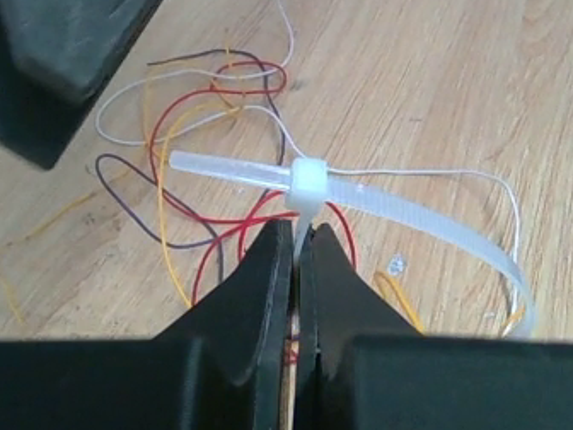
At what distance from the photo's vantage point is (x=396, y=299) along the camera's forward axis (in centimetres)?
33.3

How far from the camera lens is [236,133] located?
0.44 meters

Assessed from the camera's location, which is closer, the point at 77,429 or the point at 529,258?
the point at 77,429

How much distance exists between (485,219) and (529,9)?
215mm

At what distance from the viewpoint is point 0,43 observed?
0.13 m

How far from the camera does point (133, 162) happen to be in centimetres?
43.2

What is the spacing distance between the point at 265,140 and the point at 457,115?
12.3 cm

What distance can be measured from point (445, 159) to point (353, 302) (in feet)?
1.02

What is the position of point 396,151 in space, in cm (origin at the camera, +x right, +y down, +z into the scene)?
(6.7, -3.9, 40.3)

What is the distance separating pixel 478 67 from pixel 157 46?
0.813 feet

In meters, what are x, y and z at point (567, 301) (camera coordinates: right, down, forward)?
(0.133, 0.040, 0.317)

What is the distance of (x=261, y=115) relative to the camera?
44.6cm

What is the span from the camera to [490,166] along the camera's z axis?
38.3cm

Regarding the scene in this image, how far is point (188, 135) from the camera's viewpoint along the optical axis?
0.44 meters

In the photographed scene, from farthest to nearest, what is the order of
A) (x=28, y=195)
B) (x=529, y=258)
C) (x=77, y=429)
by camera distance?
(x=28, y=195), (x=529, y=258), (x=77, y=429)

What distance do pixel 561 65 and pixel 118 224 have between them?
0.30 m

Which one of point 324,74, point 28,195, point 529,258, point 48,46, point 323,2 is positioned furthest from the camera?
point 323,2

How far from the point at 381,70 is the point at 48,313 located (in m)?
0.27

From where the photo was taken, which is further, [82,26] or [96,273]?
[96,273]

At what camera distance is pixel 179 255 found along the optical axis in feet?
1.22

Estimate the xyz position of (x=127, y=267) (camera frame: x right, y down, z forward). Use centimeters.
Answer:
(-8.8, 2.8, 37.2)

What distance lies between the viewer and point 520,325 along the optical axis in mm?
312

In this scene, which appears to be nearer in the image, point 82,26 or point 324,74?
point 82,26
